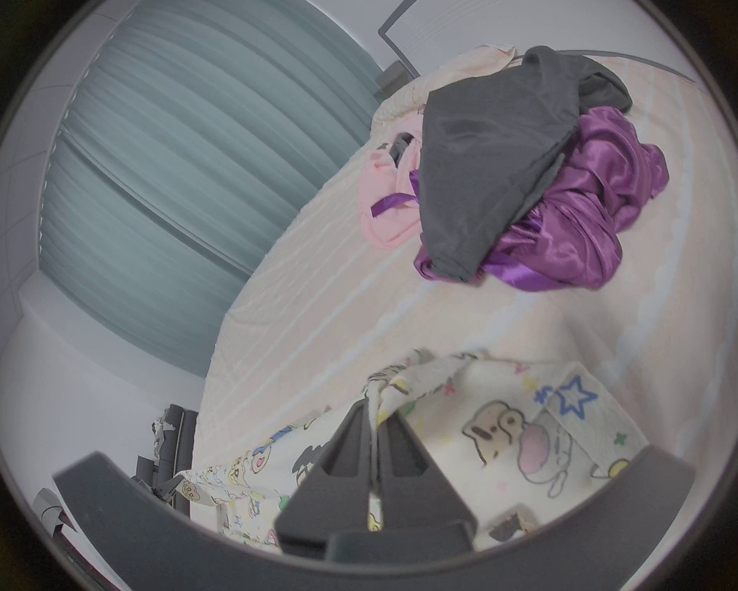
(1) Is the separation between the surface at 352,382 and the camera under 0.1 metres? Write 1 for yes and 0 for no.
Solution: 0
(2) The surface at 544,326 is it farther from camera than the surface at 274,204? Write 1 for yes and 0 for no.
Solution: 0
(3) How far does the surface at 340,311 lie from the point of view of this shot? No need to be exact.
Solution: About 0.27 metres.
